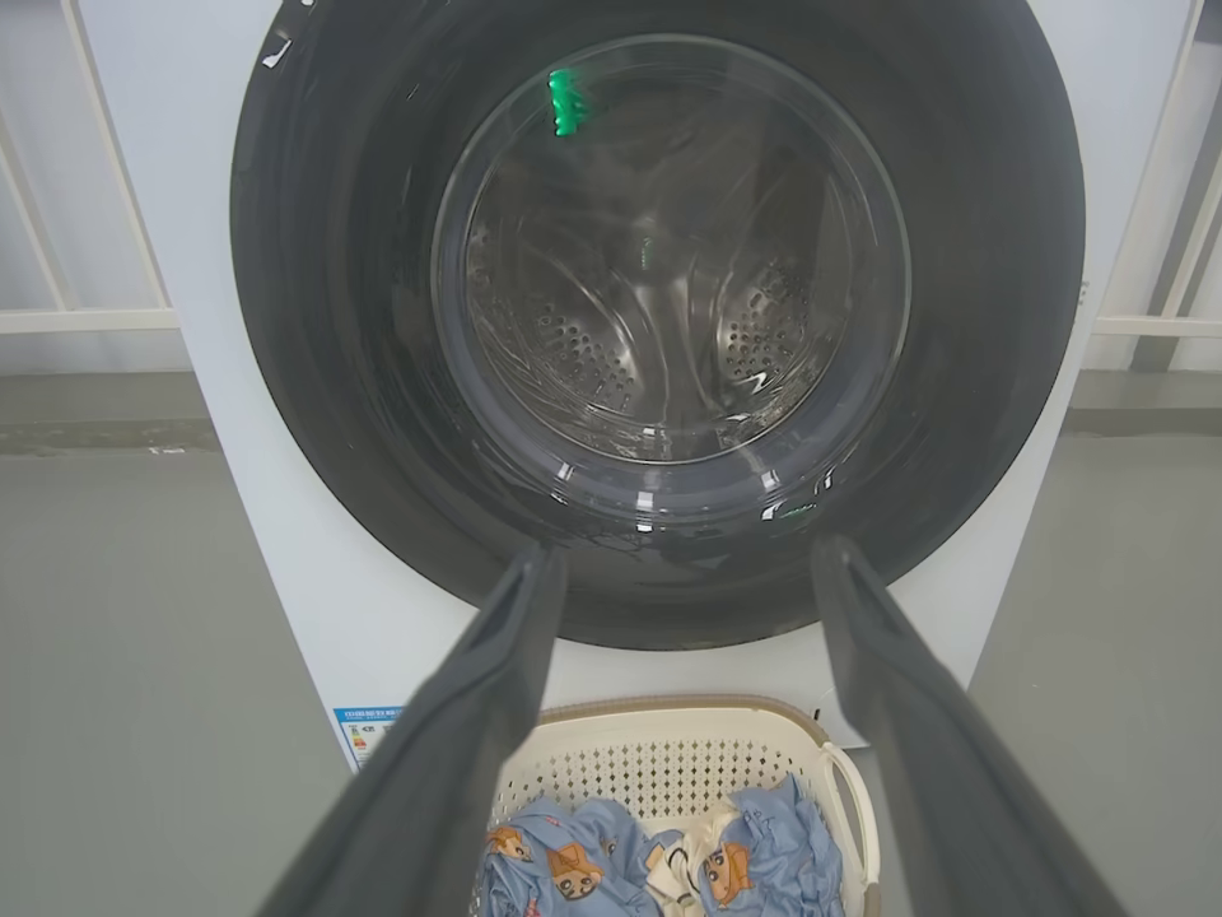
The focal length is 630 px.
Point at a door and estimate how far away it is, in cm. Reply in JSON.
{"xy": [974, 317], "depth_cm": 38.1}
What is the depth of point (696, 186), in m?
0.392
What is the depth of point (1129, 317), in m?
1.347
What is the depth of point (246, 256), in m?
0.322
